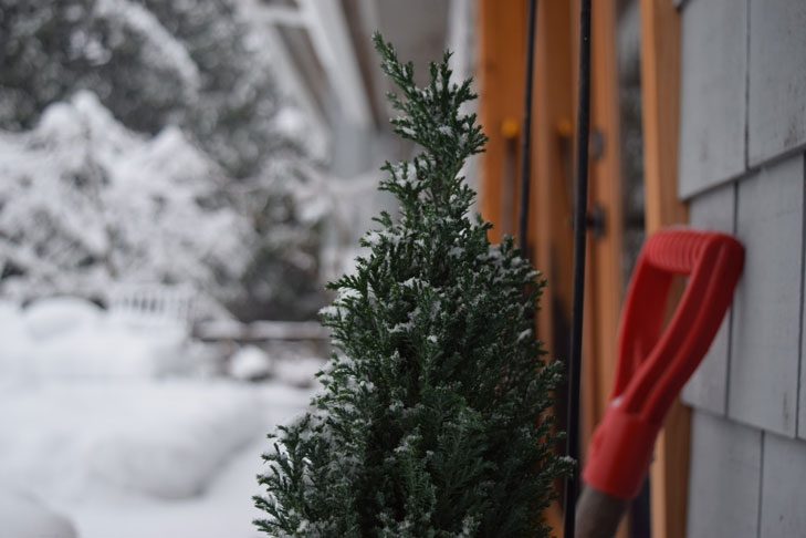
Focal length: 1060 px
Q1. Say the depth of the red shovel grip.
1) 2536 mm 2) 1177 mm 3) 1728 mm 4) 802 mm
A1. 4) 802 mm

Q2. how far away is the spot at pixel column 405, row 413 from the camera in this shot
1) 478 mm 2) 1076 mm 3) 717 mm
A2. 3) 717 mm

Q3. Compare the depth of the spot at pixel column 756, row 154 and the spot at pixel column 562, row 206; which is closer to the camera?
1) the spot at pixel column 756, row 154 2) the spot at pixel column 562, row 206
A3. 1) the spot at pixel column 756, row 154

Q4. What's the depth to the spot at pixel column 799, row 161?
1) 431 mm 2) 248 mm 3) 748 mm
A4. 3) 748 mm

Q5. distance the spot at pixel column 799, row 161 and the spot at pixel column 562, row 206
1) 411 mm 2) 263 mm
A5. 1) 411 mm

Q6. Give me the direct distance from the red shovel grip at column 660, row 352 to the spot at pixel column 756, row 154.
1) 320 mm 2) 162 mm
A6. 2) 162 mm

